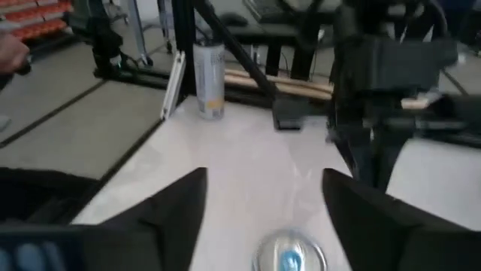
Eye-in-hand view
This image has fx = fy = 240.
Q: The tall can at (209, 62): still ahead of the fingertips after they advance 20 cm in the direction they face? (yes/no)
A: Yes.
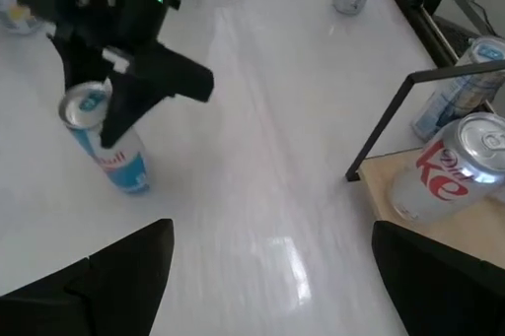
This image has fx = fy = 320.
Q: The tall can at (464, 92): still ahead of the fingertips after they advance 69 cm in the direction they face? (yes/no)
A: No.
